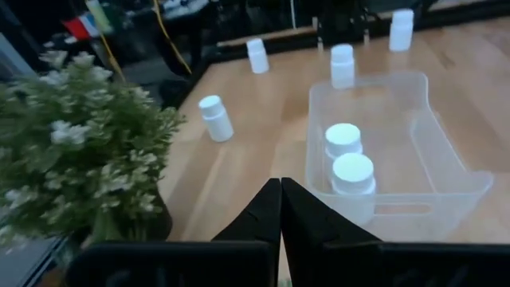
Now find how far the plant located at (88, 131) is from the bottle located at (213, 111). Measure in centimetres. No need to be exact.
23 centimetres.

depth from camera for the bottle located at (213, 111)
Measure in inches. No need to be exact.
16 inches.

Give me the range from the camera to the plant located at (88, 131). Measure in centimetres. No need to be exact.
19 centimetres.

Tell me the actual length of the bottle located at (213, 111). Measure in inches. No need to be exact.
3 inches.

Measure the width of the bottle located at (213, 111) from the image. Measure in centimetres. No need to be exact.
4 centimetres.

